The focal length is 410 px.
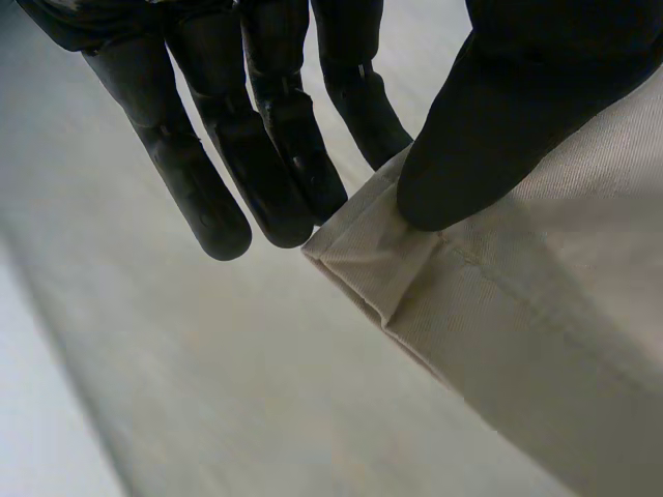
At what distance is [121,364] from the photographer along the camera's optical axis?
0.598 metres

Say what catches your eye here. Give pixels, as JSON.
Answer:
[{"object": "shorts", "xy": [497, 343]}]

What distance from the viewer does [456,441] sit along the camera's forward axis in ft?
1.721

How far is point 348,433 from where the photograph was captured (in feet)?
1.784

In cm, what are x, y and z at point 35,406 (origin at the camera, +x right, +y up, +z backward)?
(-42.6, -22.2, -57.9)

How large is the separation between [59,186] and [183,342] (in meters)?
0.359

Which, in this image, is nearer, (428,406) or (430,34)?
(428,406)

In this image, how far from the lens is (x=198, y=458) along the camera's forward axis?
21.69 inches

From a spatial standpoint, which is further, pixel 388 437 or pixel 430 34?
pixel 430 34

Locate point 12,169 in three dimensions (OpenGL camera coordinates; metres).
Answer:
(-0.555, 0.144, -0.699)

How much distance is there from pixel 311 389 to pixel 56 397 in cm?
37.4

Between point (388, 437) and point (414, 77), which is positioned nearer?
point (388, 437)

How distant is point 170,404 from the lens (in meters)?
0.577

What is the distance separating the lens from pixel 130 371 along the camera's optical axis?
0.595 metres

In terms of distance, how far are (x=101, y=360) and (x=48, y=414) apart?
9.6cm

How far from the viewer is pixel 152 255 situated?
2.137 ft

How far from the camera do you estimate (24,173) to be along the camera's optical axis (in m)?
0.697

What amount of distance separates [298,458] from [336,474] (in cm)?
5.3
